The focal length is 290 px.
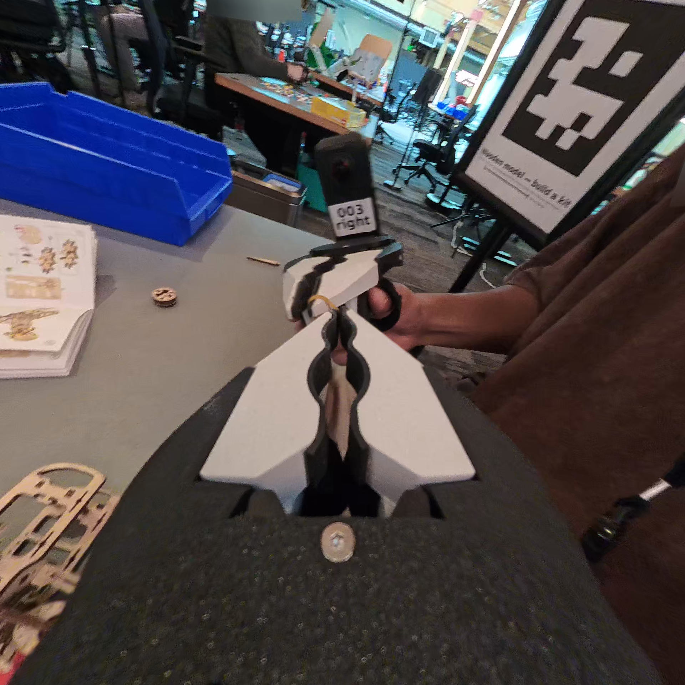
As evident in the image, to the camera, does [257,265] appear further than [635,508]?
Yes

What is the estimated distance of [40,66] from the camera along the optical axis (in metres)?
2.016

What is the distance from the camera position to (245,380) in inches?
3.59

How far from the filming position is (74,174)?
1.189 feet

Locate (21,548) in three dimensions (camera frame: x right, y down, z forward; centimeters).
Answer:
(-19.9, 12.8, 17.8)

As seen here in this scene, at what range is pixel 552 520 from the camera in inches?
2.23

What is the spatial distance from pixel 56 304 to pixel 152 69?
7.211 ft

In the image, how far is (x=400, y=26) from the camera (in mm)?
4091

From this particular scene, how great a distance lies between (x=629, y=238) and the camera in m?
0.282

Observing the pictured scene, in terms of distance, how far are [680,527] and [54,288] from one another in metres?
0.569

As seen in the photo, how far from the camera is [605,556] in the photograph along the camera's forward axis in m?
0.219

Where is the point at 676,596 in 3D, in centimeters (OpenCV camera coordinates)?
(21.9, 16.7, 18.9)

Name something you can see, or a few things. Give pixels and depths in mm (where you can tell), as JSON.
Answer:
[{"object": "blue bin", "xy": [111, 167], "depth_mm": 353}, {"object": "open instruction booklet", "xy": [40, 296], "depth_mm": 296}, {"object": "thin wooden stick", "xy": [264, 260], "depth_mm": 474}, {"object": "small wooden gear", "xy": [164, 297], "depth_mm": 346}, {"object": "yellow rubber band", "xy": [321, 301]}, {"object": "grey table", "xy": [155, 370], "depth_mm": 289}]

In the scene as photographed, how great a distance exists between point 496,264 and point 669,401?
9.606 feet

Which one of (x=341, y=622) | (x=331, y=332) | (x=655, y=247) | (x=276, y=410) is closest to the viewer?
(x=341, y=622)

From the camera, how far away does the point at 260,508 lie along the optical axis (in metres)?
0.057
